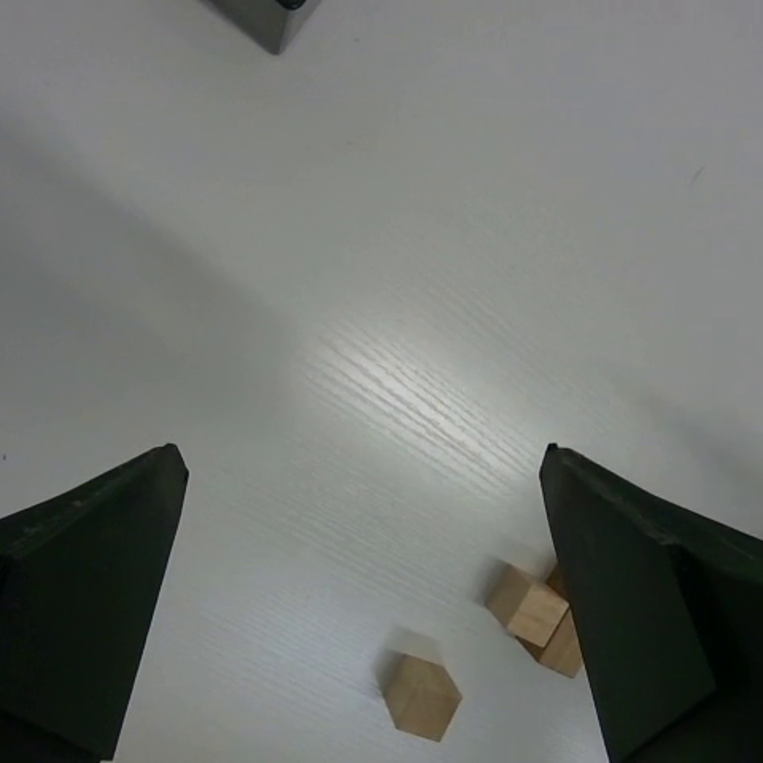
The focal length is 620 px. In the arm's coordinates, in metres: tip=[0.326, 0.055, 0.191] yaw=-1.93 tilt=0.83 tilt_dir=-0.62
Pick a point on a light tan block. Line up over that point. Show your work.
Light tan block: at (422, 695)
Going straight down, the gripper lands at: (275, 392)
Error right in the picture ~ 0.074 m
Error up in the picture ~ -0.169 m
Picture right, in the arm's axes = (cos(yaw), sin(yaw)) = (cos(-1.93), sin(-1.93)) = (-0.352, -0.936)
Picture up, in the arm's axes = (-sin(yaw), cos(yaw)) = (0.936, -0.352)
Move = error right * picture right + error up * picture up = 0.074 * (-0.352, -0.936) + (-0.169) * (0.936, -0.352) = (-0.184, -0.010) m
Target = tip + move = (0.326, 0.055) + (-0.184, -0.010) = (0.142, 0.045) m
Length of the move = sqrt((-0.184)**2 + (-0.010)**2) = 0.184 m
Lined up before moving (within 0.02 m)? 0.184 >= 0.02, so no
